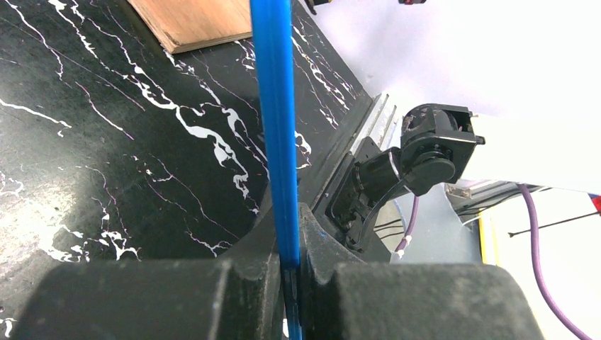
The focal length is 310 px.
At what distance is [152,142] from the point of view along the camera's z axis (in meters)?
0.238

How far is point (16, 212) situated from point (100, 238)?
43mm

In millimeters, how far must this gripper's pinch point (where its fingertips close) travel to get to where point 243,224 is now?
127

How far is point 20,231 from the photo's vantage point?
163 mm

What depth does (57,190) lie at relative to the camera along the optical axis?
18.2cm

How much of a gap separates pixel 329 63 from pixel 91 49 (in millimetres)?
373

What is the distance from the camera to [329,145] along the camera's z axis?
41.6 cm

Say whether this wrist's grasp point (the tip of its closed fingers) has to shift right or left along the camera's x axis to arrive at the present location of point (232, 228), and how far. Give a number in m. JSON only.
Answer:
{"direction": "left", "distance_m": 0.050}

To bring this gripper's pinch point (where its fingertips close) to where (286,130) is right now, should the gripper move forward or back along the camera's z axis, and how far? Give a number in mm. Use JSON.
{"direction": "back", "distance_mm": 90}

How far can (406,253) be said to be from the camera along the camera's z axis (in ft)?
1.433

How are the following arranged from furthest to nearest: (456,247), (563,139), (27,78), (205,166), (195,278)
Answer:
(456,247), (563,139), (205,166), (27,78), (195,278)

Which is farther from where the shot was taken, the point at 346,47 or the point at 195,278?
the point at 346,47

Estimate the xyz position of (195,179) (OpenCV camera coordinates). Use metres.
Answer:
(-0.081, 0.005, 0.251)

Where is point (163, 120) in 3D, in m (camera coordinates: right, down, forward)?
(-0.109, -0.043, 0.253)

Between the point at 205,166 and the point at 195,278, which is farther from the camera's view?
the point at 205,166

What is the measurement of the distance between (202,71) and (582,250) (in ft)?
10.286

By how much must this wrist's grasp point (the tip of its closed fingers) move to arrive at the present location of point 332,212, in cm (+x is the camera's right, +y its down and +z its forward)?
(4.6, 2.8, 20.2)

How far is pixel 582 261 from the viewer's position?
229.1 cm

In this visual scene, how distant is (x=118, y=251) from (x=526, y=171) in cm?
38.1

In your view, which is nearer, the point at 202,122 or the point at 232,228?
the point at 232,228

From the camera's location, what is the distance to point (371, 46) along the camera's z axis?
23.42 inches

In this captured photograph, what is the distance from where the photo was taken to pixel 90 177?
0.648 feet

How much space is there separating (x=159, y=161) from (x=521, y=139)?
0.350 m

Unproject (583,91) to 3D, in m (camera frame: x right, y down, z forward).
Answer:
(0.482, -0.136, 0.506)

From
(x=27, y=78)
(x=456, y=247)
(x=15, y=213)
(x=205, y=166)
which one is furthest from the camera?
(x=456, y=247)

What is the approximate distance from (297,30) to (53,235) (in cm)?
43.8

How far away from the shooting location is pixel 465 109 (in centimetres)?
34.2
